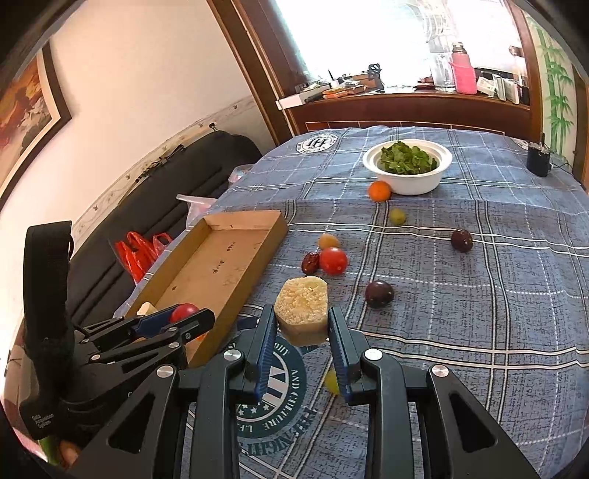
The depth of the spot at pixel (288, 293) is 12 cm.
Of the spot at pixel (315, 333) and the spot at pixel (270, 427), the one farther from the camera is the spot at pixel (270, 427).
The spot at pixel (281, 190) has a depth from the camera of 48 cm.
